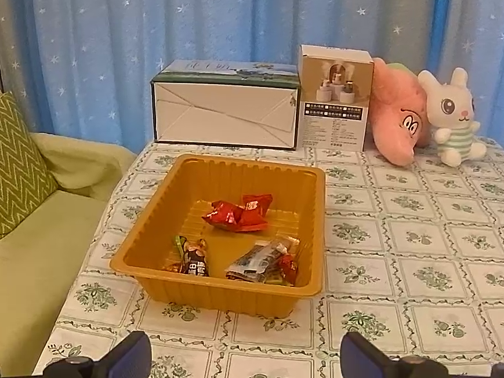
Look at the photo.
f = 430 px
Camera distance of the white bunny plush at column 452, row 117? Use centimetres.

73.6cm

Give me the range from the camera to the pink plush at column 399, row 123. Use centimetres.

77.5cm

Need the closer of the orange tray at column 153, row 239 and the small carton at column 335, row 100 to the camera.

the orange tray

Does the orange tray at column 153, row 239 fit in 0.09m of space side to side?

no

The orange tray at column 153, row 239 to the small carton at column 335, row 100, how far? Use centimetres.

45.9cm

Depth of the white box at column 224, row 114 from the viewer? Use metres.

0.782m

